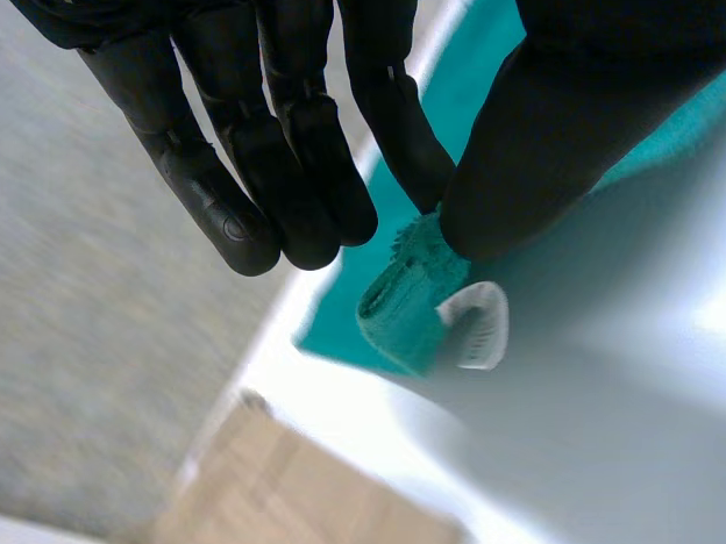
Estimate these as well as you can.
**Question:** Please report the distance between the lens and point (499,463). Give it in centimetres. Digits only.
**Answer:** 19.0

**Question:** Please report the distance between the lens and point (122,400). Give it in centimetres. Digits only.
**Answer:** 51.6

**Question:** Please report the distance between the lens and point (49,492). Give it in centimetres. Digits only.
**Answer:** 48.5

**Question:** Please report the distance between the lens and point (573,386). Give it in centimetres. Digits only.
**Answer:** 18.3

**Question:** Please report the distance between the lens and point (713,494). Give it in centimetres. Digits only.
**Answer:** 13.1

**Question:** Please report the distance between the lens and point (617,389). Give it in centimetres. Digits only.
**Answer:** 16.9

